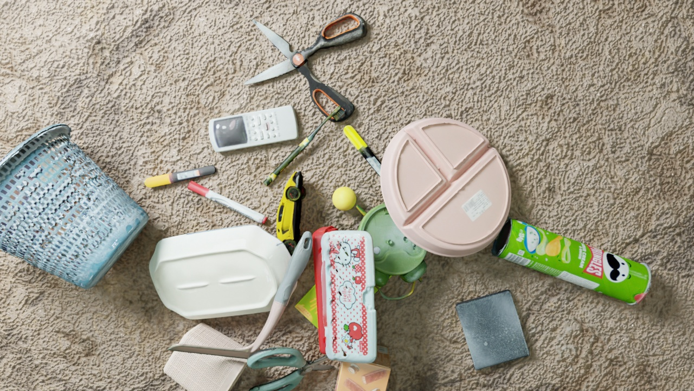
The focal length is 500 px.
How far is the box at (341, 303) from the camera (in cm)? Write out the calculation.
Opposite edges: (342, 230), (347, 362)
True span ≈ 20.7 cm
Apparent span = sqrt((347 - 342)^2 + (362 - 230)^2) = 132 px
Distance = focal length * true span / apparent span = 500 * 20.7 / 132 = 78.4 cm
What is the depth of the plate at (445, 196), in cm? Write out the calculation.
Opposite edges: (444, 118), (444, 256)
True span ≈ 21.7 cm
Apparent span = 256 - 118 = 138 px
Distance = focal length * true span / apparent span = 500 * 21.7 / 138 = 78.6 cm
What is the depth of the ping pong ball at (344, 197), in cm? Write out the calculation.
Opposite edges: (331, 198), (356, 198)
True span ≈ 4.1 cm
Apparent span = 356 - 331 = 25 px
Distance = focal length * true span / apparent span = 500 * 4.1 / 25 = 82.0 cm
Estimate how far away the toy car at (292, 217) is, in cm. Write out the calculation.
Opposite edges: (299, 170), (290, 253)
True span ≈ 13.8 cm
Apparent span = sqrt((299 - 290)^2 + (253 - 170)^2) = 83 px
Distance = focal length * true span / apparent span = 500 * 13.8 / 83 = 83.1 cm
